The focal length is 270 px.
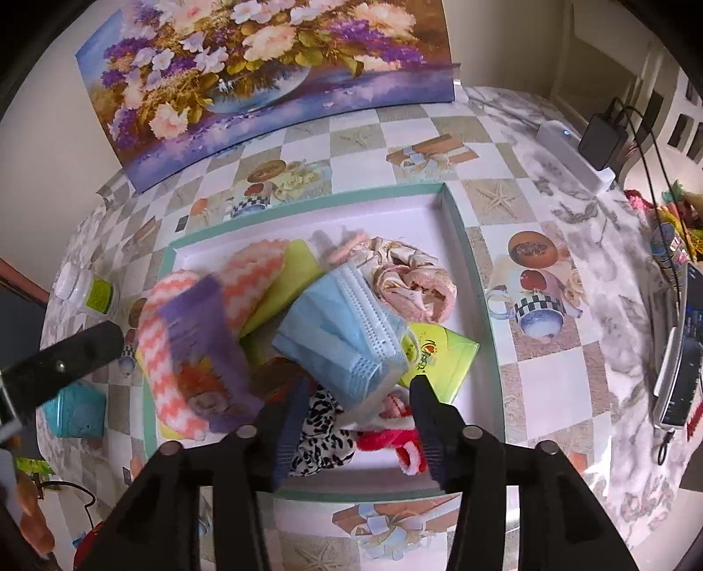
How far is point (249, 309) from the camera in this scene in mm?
184

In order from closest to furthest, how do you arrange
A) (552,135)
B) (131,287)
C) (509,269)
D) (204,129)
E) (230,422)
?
(230,422) < (509,269) < (552,135) < (131,287) < (204,129)

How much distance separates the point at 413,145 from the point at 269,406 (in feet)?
0.971

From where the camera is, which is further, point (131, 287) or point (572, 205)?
point (131, 287)

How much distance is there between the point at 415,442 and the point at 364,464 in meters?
0.050

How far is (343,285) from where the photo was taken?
0.172m

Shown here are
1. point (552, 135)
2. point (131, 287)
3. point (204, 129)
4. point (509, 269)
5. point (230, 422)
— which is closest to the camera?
point (230, 422)

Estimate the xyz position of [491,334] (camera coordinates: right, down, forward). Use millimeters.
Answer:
(86, 16, 155)

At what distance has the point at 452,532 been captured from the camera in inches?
5.42

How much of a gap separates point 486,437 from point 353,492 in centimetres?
13.3

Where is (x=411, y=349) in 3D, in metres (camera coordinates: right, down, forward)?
(0.032, 0.024, 0.155)

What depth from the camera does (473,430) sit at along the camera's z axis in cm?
7.5

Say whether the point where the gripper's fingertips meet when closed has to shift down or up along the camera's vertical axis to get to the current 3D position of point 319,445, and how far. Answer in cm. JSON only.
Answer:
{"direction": "down", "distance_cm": 4.6}

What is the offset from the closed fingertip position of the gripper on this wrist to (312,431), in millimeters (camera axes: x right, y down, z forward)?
(-27, 34, 15)

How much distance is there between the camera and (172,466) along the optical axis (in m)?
0.056

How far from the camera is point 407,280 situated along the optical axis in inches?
6.28

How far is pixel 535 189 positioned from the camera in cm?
21.9

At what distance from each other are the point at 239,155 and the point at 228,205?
0.346 ft

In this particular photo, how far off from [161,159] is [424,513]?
591 mm

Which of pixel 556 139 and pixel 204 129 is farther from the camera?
pixel 204 129

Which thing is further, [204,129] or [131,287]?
[204,129]

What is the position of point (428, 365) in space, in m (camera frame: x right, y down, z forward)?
(0.044, 0.034, 0.159)

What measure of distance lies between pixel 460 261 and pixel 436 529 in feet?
0.674

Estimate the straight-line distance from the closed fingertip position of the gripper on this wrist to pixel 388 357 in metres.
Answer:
0.019

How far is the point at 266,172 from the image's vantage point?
290 mm

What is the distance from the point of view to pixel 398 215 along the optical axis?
0.230 meters

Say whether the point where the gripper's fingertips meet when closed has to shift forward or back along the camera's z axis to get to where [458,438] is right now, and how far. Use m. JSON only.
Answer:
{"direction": "back", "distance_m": 0.055}
